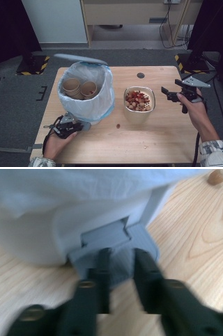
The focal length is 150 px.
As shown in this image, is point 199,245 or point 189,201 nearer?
point 199,245

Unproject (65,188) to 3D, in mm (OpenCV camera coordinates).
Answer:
(-14, -20, 46)

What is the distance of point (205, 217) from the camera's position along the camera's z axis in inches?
6.66

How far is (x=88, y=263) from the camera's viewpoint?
0.315ft

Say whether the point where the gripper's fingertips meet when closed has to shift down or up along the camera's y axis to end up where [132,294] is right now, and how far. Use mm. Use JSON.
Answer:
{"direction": "down", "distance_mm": 26}

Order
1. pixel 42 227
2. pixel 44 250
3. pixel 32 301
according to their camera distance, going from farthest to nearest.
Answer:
pixel 32 301 → pixel 44 250 → pixel 42 227

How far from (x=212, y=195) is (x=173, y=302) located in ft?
0.60

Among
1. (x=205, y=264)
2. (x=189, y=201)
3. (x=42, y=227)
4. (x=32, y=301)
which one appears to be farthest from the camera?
(x=189, y=201)

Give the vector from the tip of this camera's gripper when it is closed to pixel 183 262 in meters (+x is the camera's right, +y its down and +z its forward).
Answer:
(0.061, 0.002, 0.027)

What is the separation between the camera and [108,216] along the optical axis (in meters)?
0.10

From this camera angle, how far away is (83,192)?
0.159ft

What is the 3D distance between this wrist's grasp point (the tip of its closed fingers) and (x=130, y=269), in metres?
0.02

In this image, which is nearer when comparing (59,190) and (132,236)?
(59,190)

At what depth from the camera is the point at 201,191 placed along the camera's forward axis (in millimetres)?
188

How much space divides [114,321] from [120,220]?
0.07 m

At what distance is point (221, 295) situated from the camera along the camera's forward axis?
13.1cm

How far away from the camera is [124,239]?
109mm

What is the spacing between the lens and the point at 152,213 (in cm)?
12.1

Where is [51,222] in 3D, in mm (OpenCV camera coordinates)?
(-28, -14, 69)

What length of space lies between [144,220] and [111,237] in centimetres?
3.0

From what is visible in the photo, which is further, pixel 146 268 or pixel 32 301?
pixel 32 301

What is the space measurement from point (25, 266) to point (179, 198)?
0.578ft

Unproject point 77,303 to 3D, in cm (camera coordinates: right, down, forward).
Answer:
(-1.3, 2.0, 5.7)

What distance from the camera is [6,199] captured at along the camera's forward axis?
0.04m

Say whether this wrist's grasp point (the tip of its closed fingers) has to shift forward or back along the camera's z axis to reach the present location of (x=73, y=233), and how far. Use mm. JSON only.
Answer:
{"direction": "back", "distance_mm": 19}

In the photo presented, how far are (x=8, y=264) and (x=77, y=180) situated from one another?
112 mm

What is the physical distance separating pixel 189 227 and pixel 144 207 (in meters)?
0.07
